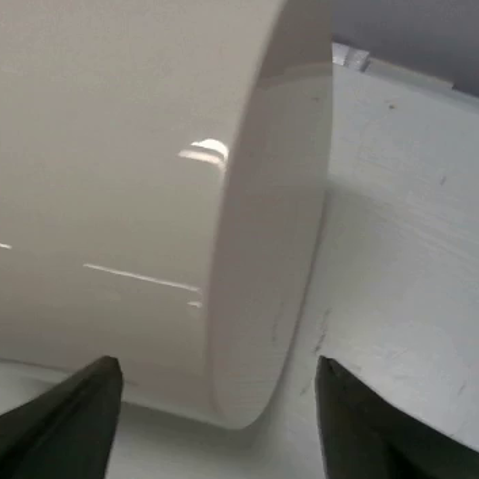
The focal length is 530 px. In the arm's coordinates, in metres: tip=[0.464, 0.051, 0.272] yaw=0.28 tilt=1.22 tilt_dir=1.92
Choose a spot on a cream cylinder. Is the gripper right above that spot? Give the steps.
Cream cylinder: pixel (129, 128)
Where the gripper would land: (299, 447)
Offset right in the image: about -0.035 m
Offset up in the image: about 0.089 m
Image right, in the arm's axes = (cos(yaw), sin(yaw)) = (cos(0.28), sin(0.28)) = (0.961, 0.276)
Image up, in the arm's axes = (-sin(yaw), cos(yaw)) = (-0.276, 0.961)
Move = offset right * image right + offset up * image up = -0.035 * (0.961, 0.276) + 0.089 * (-0.276, 0.961) = (-0.058, 0.076) m
Goal = tip + move = (0.464, 0.051) + (-0.058, 0.076) = (0.406, 0.127) m
Distance to move = sqrt((-0.058)^2 + 0.076^2) = 0.096 m
Lined up (within 0.02 m)? 0.096 >= 0.02, so no
